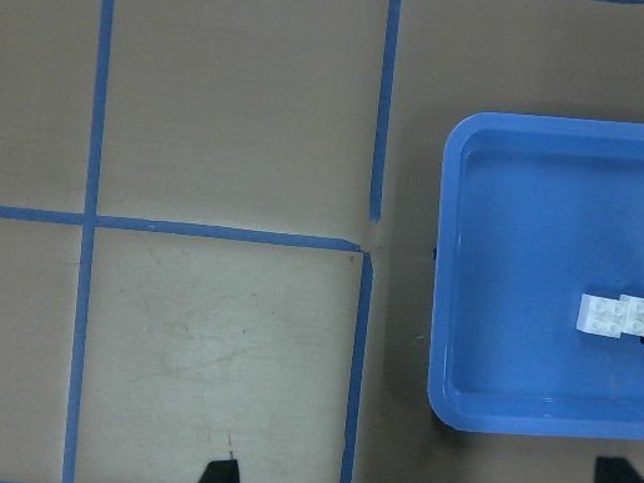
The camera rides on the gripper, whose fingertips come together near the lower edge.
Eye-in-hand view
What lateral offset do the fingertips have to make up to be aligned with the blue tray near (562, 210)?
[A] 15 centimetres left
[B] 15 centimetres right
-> [B] 15 centimetres right
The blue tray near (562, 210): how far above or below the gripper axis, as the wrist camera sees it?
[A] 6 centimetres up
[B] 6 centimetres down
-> [A] 6 centimetres up
